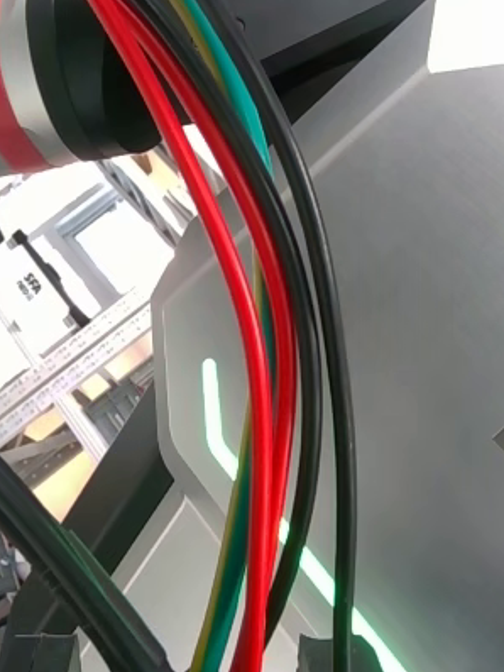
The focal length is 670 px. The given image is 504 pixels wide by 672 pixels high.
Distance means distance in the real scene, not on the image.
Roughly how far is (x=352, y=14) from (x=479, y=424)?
0.147 metres

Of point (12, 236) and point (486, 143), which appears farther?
point (12, 236)

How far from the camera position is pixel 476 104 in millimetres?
153

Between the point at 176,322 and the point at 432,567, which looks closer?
the point at 432,567

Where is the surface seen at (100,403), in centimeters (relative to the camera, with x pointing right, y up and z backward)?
(-71.9, -32.2, -310.5)

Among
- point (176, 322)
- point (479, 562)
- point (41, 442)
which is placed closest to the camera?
point (479, 562)

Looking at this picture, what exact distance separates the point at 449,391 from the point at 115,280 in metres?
3.555

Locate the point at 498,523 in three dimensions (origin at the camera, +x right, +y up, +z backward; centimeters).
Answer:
(4.9, -3.7, -13.4)

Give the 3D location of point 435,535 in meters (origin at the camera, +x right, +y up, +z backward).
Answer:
(0.038, -0.041, -0.139)

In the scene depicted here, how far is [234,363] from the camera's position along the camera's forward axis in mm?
164

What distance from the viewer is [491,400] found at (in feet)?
0.453

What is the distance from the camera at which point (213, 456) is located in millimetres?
162

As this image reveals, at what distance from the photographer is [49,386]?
282.2cm

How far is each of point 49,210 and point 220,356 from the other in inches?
145.35

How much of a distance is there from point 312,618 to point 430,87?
12.4cm

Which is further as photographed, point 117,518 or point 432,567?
point 117,518

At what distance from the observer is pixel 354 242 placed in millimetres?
157

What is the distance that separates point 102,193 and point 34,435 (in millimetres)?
1444

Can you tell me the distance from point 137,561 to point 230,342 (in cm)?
6.5

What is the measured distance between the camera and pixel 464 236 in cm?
14.6

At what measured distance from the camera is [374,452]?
14.7 centimetres

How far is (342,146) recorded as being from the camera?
0.162 metres

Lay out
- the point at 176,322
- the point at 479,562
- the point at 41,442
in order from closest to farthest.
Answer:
the point at 479,562 < the point at 176,322 < the point at 41,442
